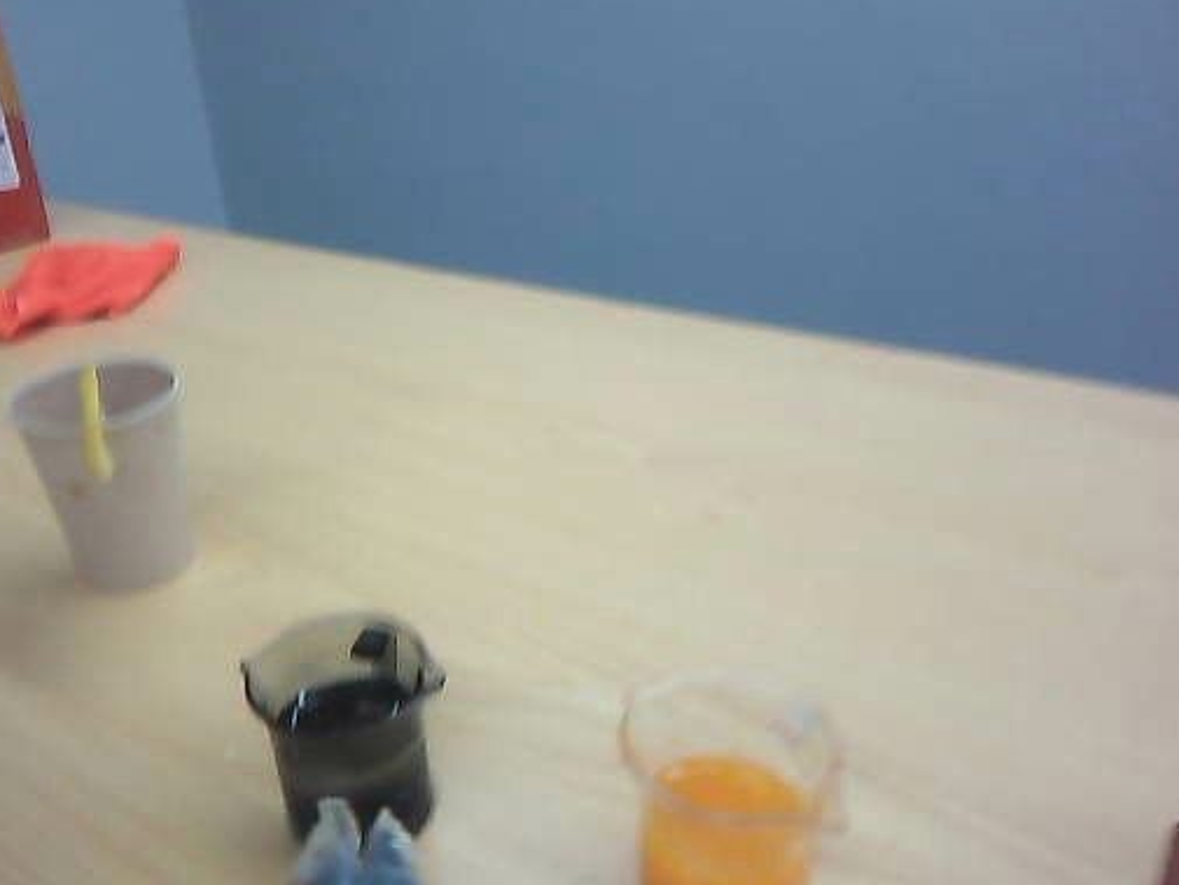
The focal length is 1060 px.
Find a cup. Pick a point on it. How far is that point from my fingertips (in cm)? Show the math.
Where the fingertips would meet: pixel (362, 849), depth ~ 9.6 cm
Cup: pixel (349, 727), depth ~ 32.6 cm
Ahead = object depth - fingertip depth = 32.6 - 9.6 = 23.0 cm
Right of the fingertips ~ -2.6 cm
Down from the fingertips ~ 5.2 cm
Distance = sqrt(ahead**2 + right**2 + down**2) = sqrt(23.0**2 + (-2.6)**2 + 5.2**2) = 23.7 cm
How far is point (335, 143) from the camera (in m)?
2.340
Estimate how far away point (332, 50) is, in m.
2.225
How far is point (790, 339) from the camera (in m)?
0.689
